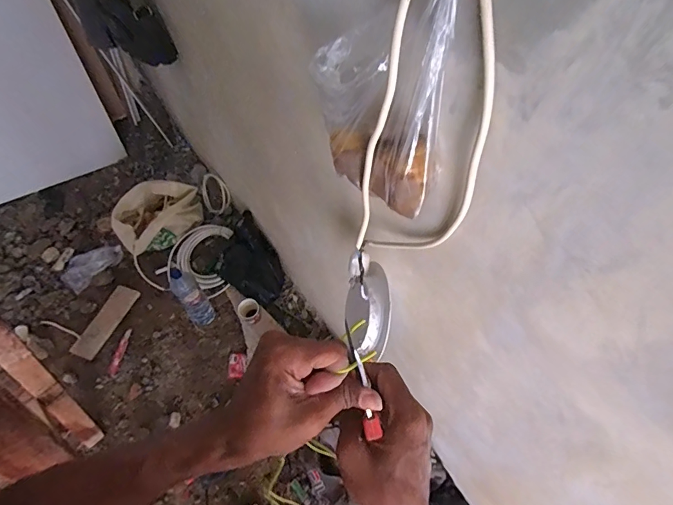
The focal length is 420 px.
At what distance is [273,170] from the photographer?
120.3 centimetres

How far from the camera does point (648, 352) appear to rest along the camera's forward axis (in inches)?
14.44

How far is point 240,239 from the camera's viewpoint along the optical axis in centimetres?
161.9

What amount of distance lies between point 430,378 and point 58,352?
4.492ft

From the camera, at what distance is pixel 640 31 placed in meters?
0.252

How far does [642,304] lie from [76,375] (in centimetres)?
167.7

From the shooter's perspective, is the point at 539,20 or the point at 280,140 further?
the point at 280,140

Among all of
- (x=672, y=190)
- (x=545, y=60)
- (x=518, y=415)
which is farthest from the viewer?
(x=518, y=415)

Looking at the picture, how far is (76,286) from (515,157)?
173.0 cm

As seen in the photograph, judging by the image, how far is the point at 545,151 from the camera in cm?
35.4

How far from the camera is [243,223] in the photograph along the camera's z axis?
5.239 ft

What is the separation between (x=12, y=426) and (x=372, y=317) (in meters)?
0.466

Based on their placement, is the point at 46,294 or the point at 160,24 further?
the point at 46,294

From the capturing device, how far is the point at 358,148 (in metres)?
0.498

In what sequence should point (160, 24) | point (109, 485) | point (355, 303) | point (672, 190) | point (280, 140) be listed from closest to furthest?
1. point (672, 190)
2. point (109, 485)
3. point (355, 303)
4. point (280, 140)
5. point (160, 24)

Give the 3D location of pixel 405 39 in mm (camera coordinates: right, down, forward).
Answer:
(64, -198, 388)

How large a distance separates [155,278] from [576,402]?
1.537 metres

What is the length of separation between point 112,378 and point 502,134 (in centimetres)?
153.9

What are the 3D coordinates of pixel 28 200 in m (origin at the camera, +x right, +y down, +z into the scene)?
(-1.351, -0.228, 1.826)

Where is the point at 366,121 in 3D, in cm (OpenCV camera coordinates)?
(3.3, -14.6, 46.5)

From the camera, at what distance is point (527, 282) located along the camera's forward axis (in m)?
0.459

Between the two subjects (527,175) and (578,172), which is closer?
(578,172)

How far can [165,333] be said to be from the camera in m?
1.541
